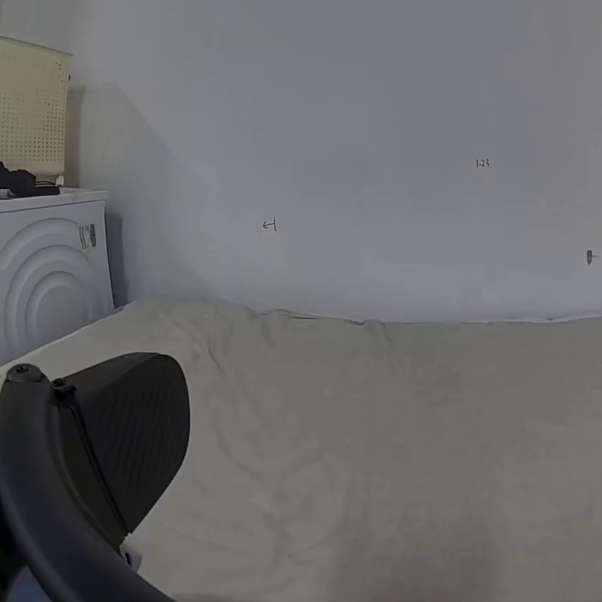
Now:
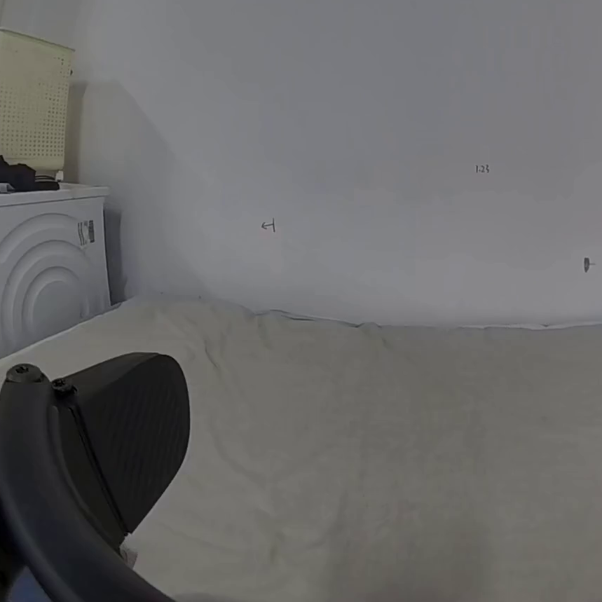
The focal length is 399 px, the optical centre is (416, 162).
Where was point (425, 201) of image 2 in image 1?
[426, 197]
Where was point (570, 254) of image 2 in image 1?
[571, 248]
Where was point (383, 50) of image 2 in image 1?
[381, 47]
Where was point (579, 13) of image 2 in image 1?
[576, 5]
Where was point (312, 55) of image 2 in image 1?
[309, 53]
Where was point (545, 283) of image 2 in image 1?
[548, 276]
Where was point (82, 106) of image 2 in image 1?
[81, 110]
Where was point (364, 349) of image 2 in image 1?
[368, 346]
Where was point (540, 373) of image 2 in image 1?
[545, 367]
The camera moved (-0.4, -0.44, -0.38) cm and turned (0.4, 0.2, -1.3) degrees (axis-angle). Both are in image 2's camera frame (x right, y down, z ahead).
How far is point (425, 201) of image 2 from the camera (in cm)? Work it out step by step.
Match in image 1: (426, 197)
Lens distortion: small
Without the rotation = (426, 197) rotated by (-0.4, -0.2, 1.3) degrees = (424, 200)
Shift in x = 424 − 425 = -1 px, too small to triangulate
Depth by eye ≈ 115.9 cm
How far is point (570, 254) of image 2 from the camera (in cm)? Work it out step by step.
Match in image 1: (571, 248)
Lens distortion: too large to triangulate
Depth by eye ≈ 114.0 cm
